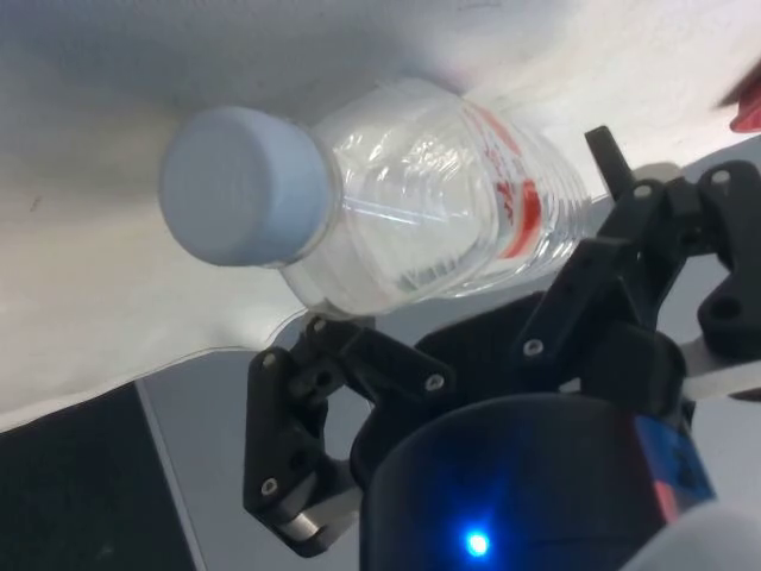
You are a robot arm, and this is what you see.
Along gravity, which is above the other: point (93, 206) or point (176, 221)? point (176, 221)
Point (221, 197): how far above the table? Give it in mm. approximately 33 mm
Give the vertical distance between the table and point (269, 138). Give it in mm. approximately 25 mm
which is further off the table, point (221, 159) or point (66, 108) point (221, 159)
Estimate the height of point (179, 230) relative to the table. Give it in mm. approximately 35 mm
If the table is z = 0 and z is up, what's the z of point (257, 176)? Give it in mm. approximately 33 mm
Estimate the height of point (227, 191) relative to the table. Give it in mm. approximately 33 mm
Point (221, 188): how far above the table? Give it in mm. approximately 32 mm
